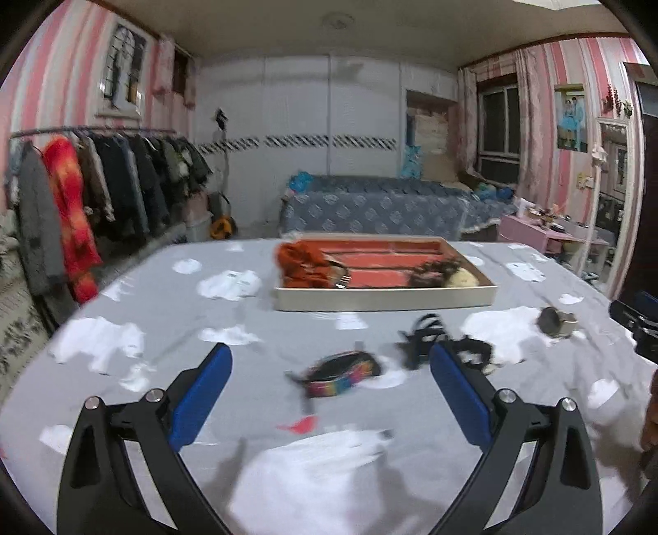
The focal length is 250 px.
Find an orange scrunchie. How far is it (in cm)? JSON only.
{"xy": [304, 264], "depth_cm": 36.7}
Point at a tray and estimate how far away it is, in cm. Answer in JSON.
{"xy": [380, 261], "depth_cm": 49.6}
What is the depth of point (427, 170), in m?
3.38
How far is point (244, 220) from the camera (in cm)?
350.2
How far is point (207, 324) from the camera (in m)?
0.30
